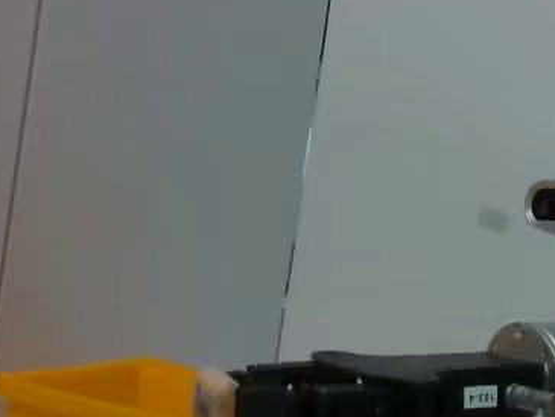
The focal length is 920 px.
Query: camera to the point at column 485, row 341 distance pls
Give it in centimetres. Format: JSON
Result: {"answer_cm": 91.4}
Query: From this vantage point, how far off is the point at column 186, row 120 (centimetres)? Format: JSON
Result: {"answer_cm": 75.4}
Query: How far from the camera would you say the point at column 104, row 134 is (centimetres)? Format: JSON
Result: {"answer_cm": 66.5}
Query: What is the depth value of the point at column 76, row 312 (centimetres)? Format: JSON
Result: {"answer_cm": 66.1}
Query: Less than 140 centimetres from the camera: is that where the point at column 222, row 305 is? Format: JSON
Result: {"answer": true}
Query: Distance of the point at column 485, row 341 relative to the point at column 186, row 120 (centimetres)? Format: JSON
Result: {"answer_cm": 38.2}
